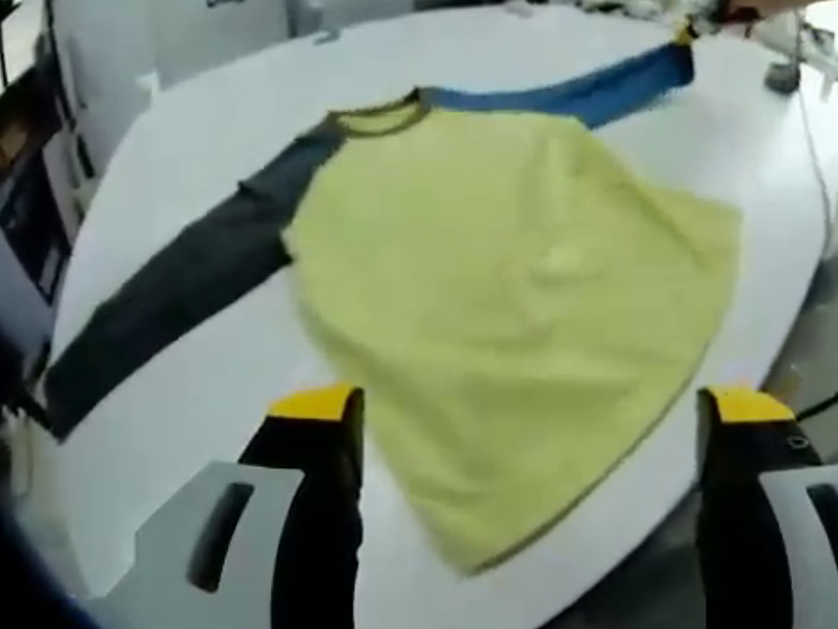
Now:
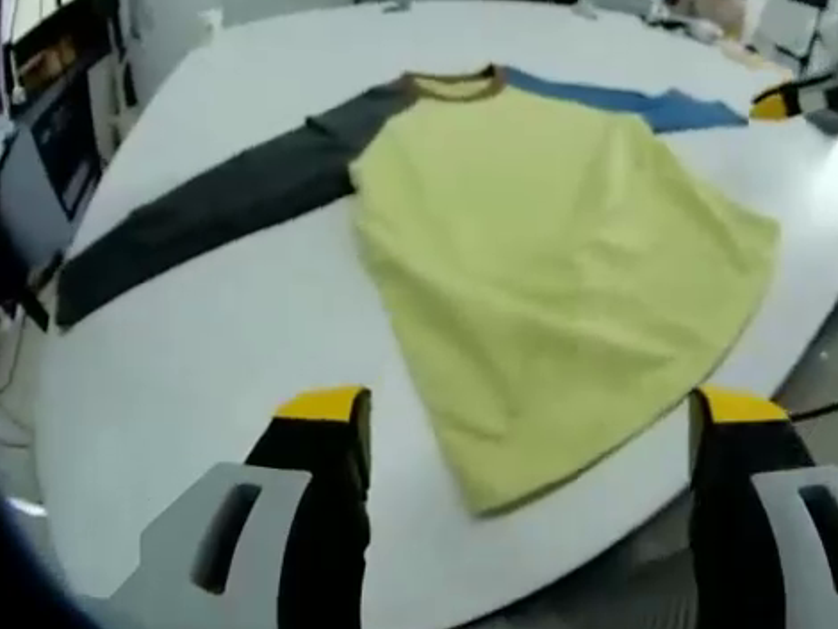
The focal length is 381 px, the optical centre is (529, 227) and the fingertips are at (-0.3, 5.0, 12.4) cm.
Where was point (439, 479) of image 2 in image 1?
[424, 545]
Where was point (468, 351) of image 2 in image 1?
[426, 416]
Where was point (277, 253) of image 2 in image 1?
[231, 338]
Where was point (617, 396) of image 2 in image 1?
[585, 434]
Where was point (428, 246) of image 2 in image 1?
[368, 310]
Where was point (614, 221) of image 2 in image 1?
[558, 242]
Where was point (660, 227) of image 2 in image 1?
[609, 238]
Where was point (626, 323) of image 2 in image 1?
[583, 354]
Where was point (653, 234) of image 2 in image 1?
[601, 248]
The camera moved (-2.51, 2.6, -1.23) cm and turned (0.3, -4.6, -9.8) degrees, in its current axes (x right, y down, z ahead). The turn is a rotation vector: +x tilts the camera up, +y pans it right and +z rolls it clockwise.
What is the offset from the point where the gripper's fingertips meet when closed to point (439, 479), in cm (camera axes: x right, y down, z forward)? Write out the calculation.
In image 1: (424, 545)
Lens distortion: too large to triangulate
Depth ≈ 15.1 cm
Right of the camera ≈ -4.3 cm
Down from the camera ≈ 12.2 cm
From the fingertips = (right, down, depth) - fingertips = (-4.3, 12.2, 15.1) - (-0.3, 5.0, 12.4) = (-4.0, 7.2, 2.7) cm
Between the fingers? no
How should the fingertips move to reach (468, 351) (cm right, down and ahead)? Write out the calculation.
In image 1: (426, 416)
Lens distortion: too large to triangulate
Depth ≈ 20.4 cm
Right of the camera ≈ -3.5 cm
Down from the camera ≈ 7.0 cm
From the fingertips = (right, down, depth) - fingertips = (-3.5, 7.0, 20.4) - (-0.3, 5.0, 12.4) = (-3.2, 2.0, 8.0) cm
Between the fingers? no
